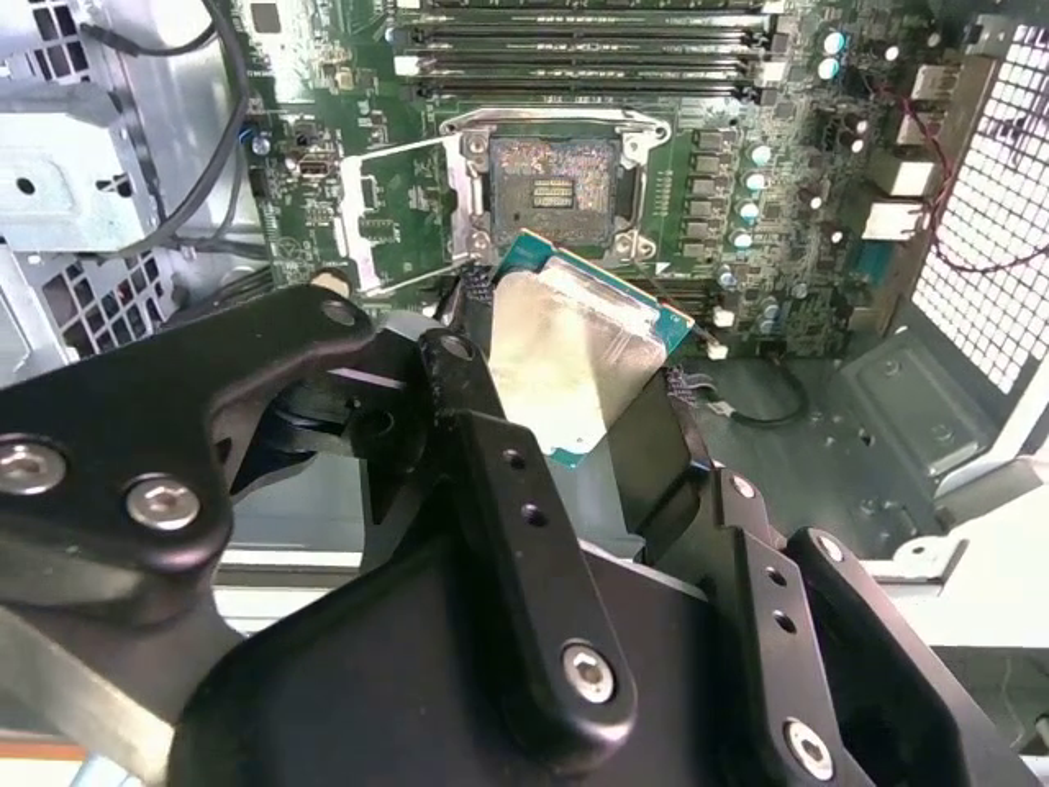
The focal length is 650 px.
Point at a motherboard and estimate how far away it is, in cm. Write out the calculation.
Location: (715, 148)
Edges: (249, 178), (930, 178)
Size in pixels = 930 - 249 = 681 px
Actual size ≈ 30.0 cm
Depth = focal length * actual size / size in pixels = 650 * 30.0 / 681 = 28.6 cm
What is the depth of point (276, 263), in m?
0.330
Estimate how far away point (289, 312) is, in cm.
9.7
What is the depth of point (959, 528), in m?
0.225
